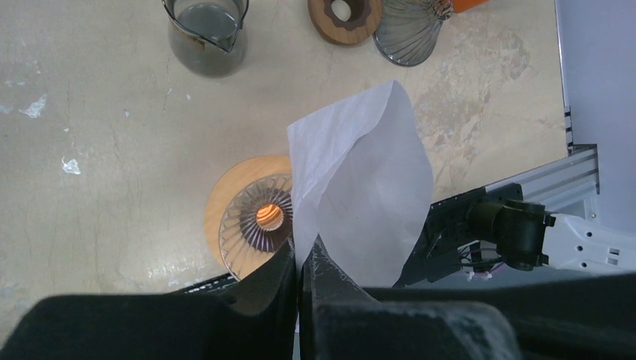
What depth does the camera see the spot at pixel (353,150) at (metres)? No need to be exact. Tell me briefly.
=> It's 0.13 metres away.
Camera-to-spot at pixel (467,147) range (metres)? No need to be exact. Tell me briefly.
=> About 0.53 metres.
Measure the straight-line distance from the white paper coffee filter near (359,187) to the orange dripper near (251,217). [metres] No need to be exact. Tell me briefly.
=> About 0.19 metres apart.
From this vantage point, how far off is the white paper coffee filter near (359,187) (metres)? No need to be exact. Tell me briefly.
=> 0.13 metres, roughly.
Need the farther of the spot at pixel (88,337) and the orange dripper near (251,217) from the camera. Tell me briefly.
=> The orange dripper near (251,217) lies farther out.
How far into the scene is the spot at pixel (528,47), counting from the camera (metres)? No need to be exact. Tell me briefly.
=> The camera is 0.55 metres from the spot at pixel (528,47).
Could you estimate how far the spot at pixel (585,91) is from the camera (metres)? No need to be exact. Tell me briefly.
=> That's 0.59 metres.
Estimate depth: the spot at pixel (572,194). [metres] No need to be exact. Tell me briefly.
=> It's 0.61 metres away.
